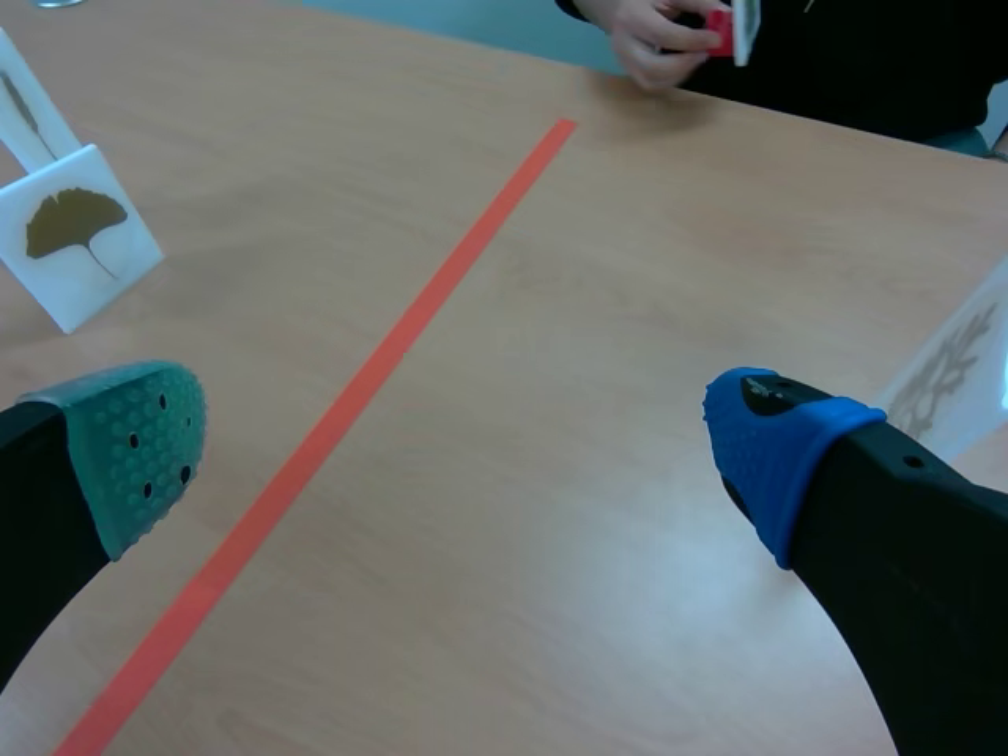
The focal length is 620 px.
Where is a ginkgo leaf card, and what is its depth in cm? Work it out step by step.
Pixel: (76, 235)
Endpoints: (31, 173), (110, 301)
Span in the image = √((110 - 31)² + (301 - 173)²) = 150 px
Actual span ≈ 10.0 cm
Depth = focal length · actual span / span in the image = 620 · 10.0 / 150 = 41.3 cm
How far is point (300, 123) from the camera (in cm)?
58.2
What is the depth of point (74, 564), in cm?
8.6
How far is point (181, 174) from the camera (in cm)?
53.8
